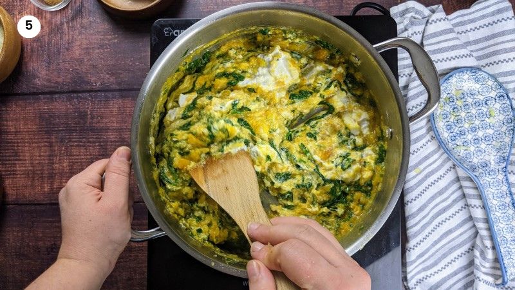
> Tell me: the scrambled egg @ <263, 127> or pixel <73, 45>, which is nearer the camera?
The scrambled egg @ <263, 127>
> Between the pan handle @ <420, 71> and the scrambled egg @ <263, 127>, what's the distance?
16.9 cm
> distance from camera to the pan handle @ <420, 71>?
69.7 cm
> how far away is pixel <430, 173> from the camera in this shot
80.9 cm
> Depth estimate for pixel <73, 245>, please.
70.5 cm
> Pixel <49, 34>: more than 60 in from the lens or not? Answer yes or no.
No
